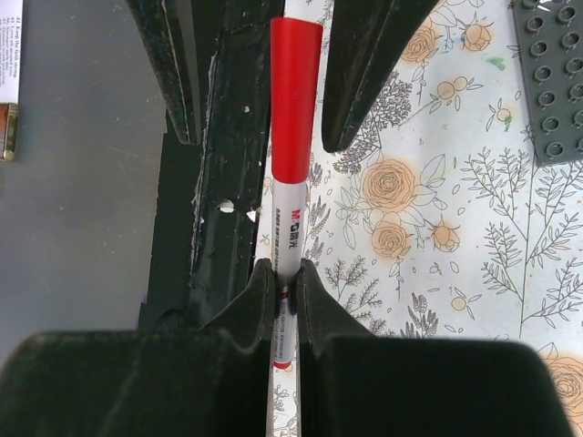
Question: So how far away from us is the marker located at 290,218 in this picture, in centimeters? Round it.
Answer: Looks like 11 centimeters.

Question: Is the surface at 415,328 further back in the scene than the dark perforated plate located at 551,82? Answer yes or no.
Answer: yes

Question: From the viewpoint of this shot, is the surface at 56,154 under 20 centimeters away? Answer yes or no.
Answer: no

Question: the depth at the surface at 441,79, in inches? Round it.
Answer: The camera is 10 inches from the surface at 441,79.

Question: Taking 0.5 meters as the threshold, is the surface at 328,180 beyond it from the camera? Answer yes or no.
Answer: no

